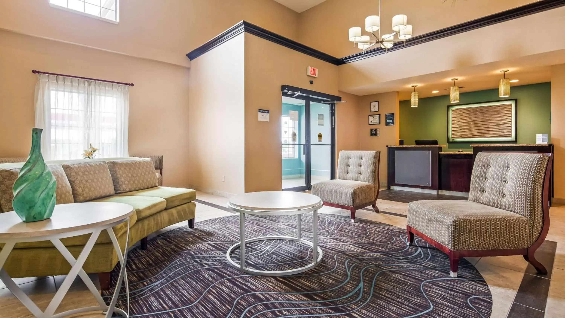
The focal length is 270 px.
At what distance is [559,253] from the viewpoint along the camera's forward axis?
247 cm

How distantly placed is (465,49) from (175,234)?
5.30 meters

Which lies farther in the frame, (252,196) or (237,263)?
(252,196)

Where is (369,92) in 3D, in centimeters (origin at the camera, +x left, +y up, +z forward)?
(-215, 165, 670)

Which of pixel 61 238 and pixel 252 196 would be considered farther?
pixel 252 196

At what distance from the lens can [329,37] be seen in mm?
7266

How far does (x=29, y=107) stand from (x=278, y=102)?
411 cm

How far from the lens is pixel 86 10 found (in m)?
4.84

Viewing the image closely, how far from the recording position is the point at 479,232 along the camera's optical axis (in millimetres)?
1971

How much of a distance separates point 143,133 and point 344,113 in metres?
4.56

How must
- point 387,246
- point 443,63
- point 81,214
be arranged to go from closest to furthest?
point 81,214 < point 387,246 < point 443,63

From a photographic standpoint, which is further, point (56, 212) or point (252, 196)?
point (252, 196)

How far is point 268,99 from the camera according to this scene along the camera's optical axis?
4969 mm

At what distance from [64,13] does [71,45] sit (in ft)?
1.62

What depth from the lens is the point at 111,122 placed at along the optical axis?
5145mm

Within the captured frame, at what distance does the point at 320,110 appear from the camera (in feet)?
20.5

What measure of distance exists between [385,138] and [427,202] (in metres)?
4.48

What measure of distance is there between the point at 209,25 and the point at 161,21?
111 centimetres

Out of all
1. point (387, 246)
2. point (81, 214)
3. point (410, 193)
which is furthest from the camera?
point (410, 193)

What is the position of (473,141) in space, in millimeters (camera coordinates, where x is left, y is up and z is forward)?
(-4950, 465, 6988)

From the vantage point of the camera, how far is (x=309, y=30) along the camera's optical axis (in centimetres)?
795

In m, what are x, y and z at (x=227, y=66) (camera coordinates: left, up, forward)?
(1.02, 1.72, 5.01)

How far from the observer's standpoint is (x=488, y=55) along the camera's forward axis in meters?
4.36
